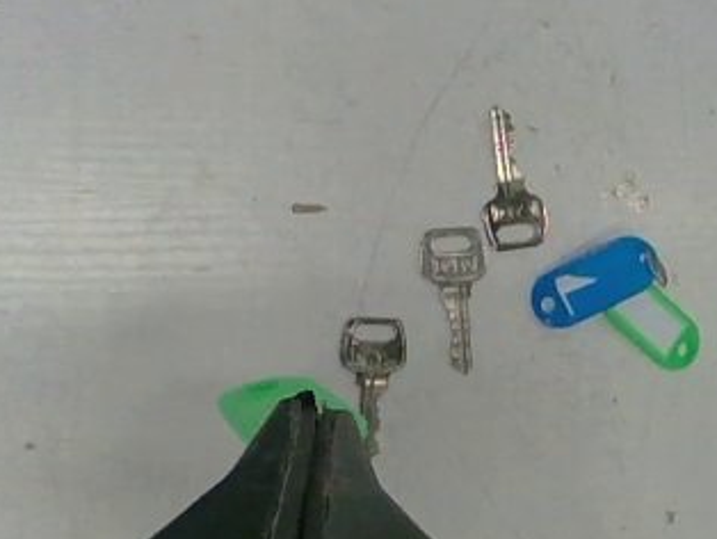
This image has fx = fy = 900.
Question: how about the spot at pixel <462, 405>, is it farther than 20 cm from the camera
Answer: Yes.

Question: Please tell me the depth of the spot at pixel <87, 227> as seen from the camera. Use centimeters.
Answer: 30.0 cm.

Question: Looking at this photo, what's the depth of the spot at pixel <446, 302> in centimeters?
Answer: 32.8 cm.

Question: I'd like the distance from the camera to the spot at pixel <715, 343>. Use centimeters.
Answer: 35.2 cm.

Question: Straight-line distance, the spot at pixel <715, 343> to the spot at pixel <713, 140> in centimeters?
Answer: 7.9 cm.

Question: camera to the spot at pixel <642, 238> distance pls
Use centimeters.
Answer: 34.6 cm.

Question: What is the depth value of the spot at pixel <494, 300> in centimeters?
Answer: 33.2 cm.

